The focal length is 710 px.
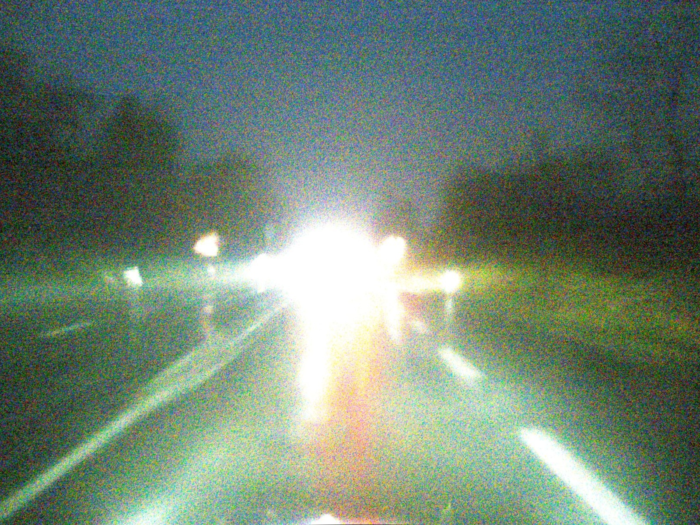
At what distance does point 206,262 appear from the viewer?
54.2 m

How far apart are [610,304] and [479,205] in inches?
857

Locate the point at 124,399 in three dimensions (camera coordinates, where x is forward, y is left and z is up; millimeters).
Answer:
(7331, 2322, -1348)

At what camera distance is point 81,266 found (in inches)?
1439

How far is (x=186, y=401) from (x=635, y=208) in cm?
2320

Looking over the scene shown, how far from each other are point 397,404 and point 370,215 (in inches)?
1861

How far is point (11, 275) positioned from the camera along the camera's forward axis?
29314 millimetres

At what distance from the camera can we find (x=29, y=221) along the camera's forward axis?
114 feet

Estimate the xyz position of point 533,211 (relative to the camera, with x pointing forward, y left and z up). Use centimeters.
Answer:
(3588, -935, 249)

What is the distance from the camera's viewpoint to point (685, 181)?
22218 mm

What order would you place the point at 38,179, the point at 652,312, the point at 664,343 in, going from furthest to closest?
the point at 38,179, the point at 652,312, the point at 664,343

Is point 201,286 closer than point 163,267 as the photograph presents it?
No

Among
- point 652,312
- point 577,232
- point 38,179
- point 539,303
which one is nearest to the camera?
point 652,312

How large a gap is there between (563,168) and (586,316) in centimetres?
1233

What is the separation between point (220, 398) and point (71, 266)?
31152mm

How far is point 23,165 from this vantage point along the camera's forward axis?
34.2 metres

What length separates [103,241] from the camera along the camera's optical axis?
4289cm

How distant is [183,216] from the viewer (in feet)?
176

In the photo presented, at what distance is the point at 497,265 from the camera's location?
41299mm

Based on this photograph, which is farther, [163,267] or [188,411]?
[163,267]

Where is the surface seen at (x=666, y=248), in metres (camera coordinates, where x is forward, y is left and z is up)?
(23.98, -10.79, 0.46)

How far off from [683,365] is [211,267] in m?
44.6
